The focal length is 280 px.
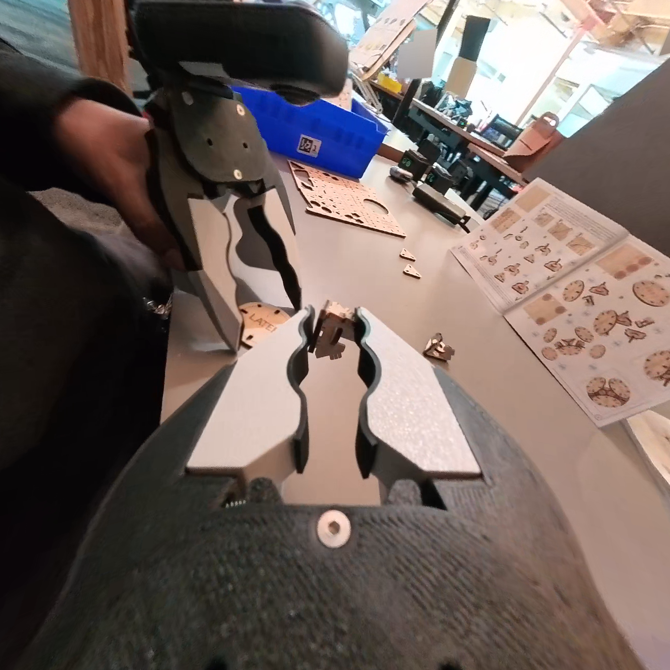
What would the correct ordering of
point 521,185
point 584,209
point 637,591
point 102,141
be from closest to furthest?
point 102,141 < point 637,591 < point 584,209 < point 521,185

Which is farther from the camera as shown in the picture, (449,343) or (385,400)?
(449,343)

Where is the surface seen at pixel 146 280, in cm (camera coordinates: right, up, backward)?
(-16.5, 4.8, -24.7)

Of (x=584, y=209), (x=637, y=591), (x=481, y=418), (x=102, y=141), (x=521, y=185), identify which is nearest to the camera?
(x=481, y=418)

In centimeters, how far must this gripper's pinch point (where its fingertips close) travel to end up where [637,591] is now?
30.5

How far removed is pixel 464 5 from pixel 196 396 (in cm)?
779.8

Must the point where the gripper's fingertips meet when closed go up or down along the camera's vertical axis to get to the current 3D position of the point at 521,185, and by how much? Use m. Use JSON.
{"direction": "up", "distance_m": 0.961}

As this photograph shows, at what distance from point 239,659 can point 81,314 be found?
197 millimetres

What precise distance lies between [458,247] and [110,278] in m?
0.52

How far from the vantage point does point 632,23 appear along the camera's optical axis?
4156 mm

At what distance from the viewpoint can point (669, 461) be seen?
12.85 inches

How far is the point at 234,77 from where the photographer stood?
13.8 centimetres

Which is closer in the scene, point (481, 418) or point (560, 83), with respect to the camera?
point (481, 418)

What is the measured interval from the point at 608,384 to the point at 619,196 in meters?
0.26

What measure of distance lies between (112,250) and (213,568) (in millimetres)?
286

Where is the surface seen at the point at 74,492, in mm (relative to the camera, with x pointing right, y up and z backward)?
(-135, -81, -146)

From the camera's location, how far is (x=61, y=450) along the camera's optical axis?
140 millimetres

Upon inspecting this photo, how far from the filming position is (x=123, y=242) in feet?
0.92

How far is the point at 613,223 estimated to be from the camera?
367mm

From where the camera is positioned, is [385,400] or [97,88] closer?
[385,400]

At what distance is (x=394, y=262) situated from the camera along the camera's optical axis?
0.41m

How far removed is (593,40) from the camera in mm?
4462

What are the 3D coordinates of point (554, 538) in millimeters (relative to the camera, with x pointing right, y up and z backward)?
(41, -38, -52)

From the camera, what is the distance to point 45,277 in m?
0.16

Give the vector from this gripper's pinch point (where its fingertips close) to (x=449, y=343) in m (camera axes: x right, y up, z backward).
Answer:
(0.133, -0.025, -0.174)

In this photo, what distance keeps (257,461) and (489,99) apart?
700.7 centimetres

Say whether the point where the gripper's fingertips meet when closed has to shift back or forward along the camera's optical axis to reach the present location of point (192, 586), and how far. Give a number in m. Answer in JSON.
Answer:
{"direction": "back", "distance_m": 0.109}
